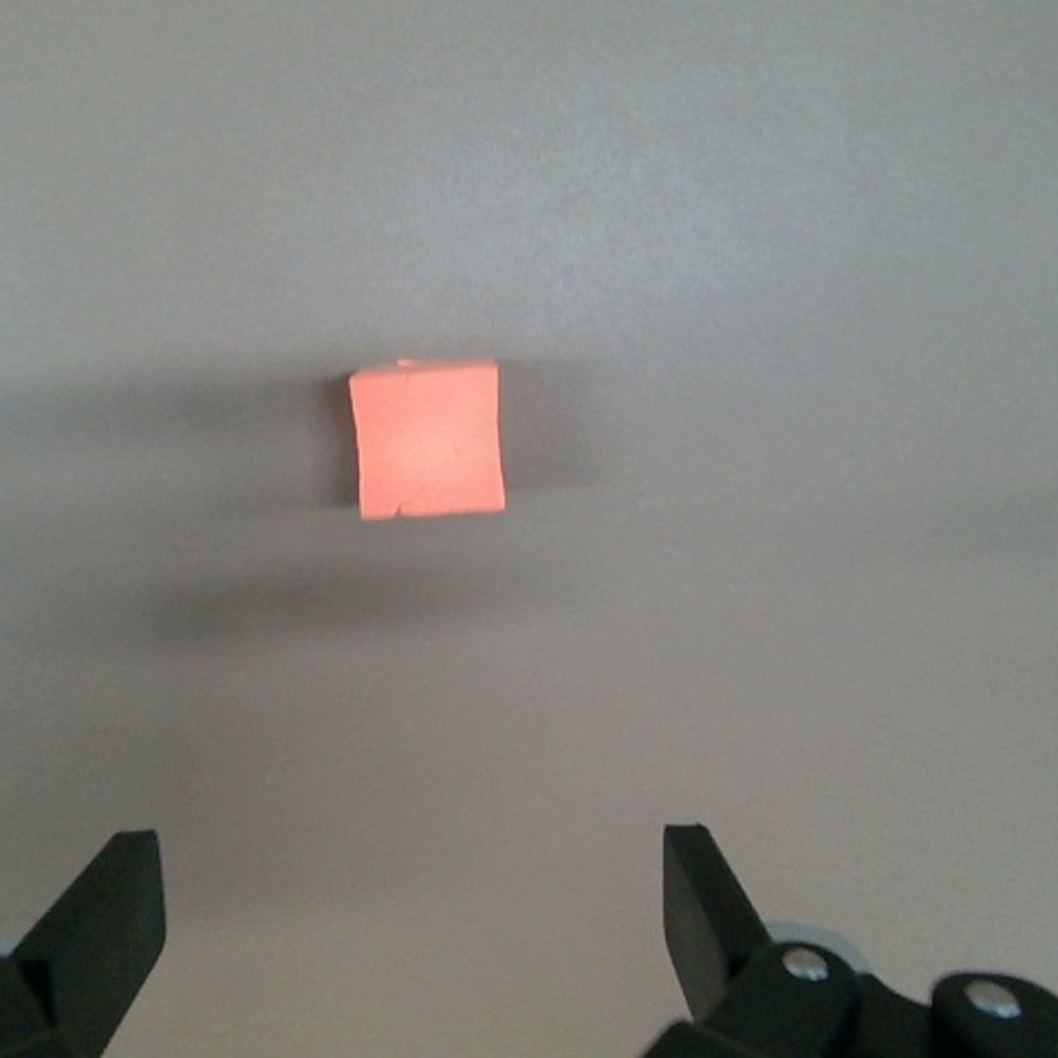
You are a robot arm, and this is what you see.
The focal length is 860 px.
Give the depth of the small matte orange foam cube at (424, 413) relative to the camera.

About 36.1 cm

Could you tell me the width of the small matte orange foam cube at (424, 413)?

About 6.0 cm

